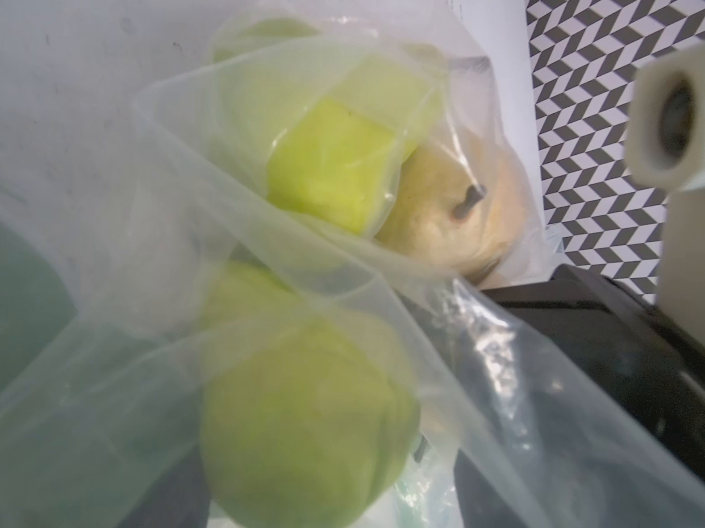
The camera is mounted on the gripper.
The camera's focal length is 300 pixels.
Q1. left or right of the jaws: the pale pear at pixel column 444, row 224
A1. Right

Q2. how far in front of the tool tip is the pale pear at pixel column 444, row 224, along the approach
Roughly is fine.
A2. Roughly 0.04 metres

